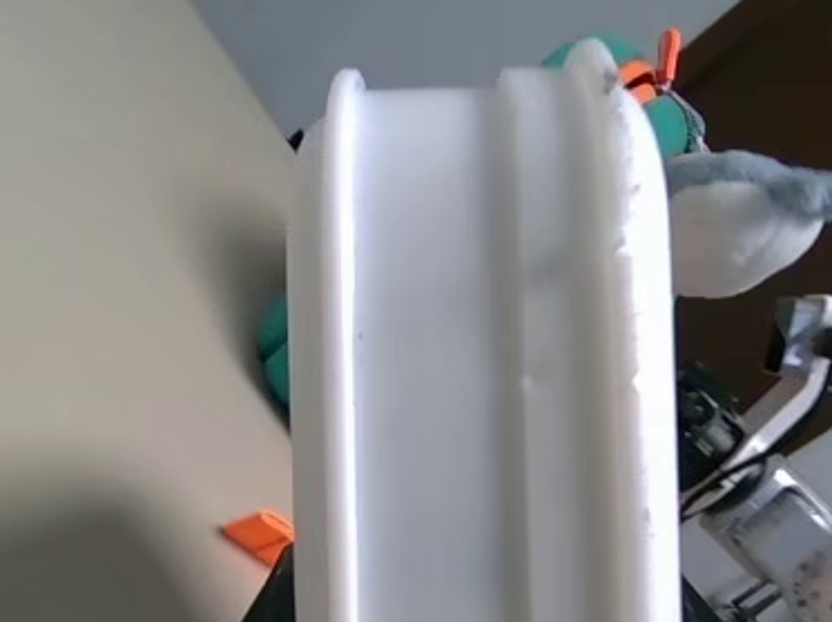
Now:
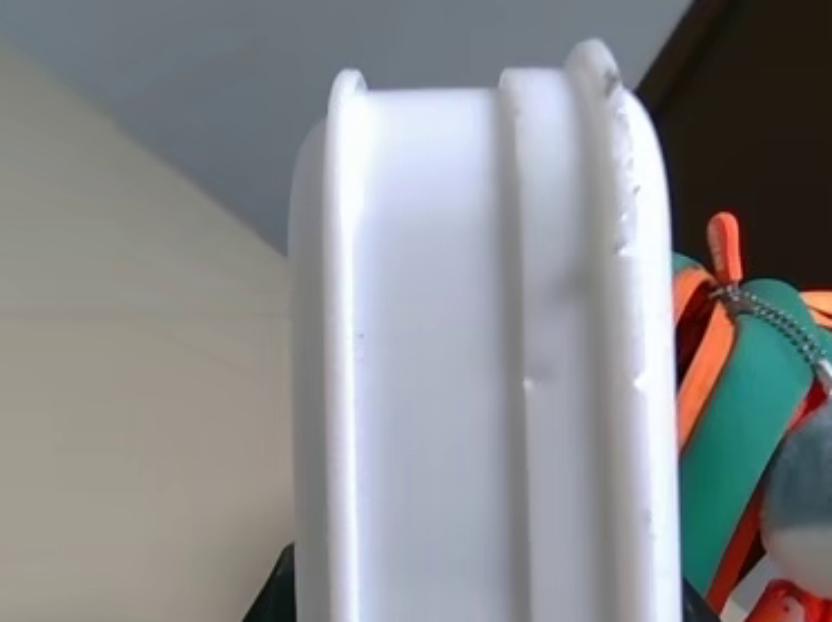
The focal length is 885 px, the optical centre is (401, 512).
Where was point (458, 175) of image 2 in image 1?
moved
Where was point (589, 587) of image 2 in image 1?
moved
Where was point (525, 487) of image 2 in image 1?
moved
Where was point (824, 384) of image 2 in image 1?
moved
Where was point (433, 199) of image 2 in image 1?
moved
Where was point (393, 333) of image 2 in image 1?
moved
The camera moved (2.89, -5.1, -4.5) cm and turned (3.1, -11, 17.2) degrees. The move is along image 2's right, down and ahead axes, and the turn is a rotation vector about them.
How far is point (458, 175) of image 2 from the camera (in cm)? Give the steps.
In image 1: it moved, so can't triangulate
Estimated depth ≈ 7.6 cm
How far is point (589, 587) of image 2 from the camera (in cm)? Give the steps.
In image 1: it moved, so can't triangulate
Estimated depth ≈ 7.2 cm
